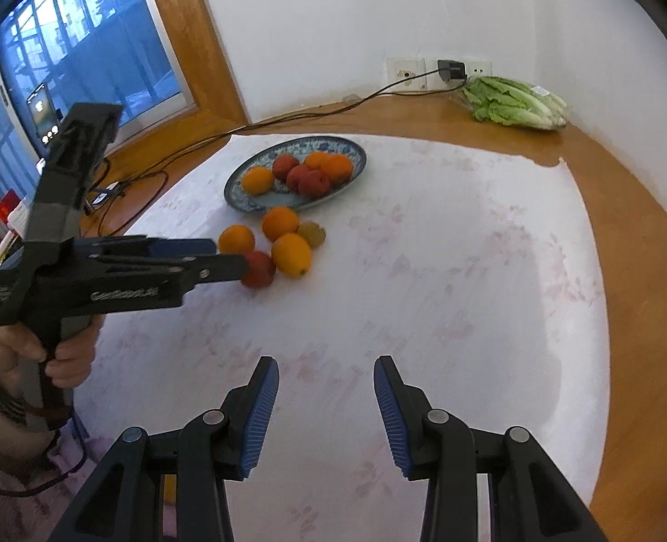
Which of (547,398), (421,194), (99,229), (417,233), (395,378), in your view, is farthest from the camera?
(99,229)

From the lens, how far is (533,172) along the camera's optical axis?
0.281m

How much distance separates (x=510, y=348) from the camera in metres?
0.159

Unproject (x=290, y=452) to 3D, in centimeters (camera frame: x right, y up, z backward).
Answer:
(-2.6, -11.1, -14.6)

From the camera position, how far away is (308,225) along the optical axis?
243 mm

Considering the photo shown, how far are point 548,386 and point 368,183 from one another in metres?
0.264

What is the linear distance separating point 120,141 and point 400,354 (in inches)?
35.53

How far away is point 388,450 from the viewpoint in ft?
0.454

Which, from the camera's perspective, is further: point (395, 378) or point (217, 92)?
point (217, 92)

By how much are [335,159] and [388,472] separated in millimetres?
278

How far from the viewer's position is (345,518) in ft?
0.374

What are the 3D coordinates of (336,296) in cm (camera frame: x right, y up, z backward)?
(0.2, -1.9, -21.7)

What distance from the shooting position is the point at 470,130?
389mm

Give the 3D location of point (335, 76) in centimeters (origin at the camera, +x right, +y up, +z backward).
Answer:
(0.6, 43.2, -51.8)

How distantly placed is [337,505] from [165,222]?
0.383 meters

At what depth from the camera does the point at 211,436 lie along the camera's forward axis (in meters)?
0.063

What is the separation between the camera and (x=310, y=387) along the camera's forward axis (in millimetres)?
173

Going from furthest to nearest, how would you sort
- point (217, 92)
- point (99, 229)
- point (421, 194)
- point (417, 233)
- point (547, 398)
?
point (217, 92), point (99, 229), point (421, 194), point (417, 233), point (547, 398)

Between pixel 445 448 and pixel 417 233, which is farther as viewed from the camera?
pixel 417 233

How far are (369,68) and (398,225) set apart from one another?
47.9 centimetres

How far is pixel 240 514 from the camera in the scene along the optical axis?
120 millimetres

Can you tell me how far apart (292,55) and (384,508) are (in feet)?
2.297

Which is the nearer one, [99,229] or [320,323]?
[320,323]
